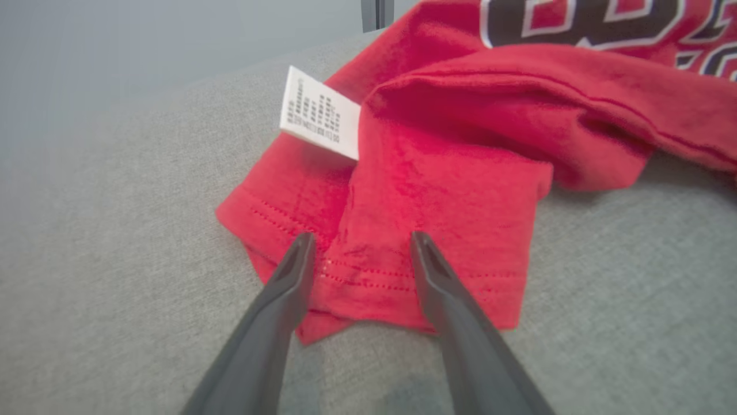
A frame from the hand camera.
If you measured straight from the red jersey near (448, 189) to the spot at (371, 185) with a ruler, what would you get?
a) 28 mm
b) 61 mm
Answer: a) 28 mm
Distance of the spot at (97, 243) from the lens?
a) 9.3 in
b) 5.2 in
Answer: b) 5.2 in
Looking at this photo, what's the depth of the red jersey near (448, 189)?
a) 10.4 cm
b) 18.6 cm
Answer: a) 10.4 cm
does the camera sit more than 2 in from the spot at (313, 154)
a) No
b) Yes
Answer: b) Yes
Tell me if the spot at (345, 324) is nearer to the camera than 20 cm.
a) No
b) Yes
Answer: b) Yes
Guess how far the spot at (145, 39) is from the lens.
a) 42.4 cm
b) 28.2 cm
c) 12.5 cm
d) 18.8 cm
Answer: a) 42.4 cm
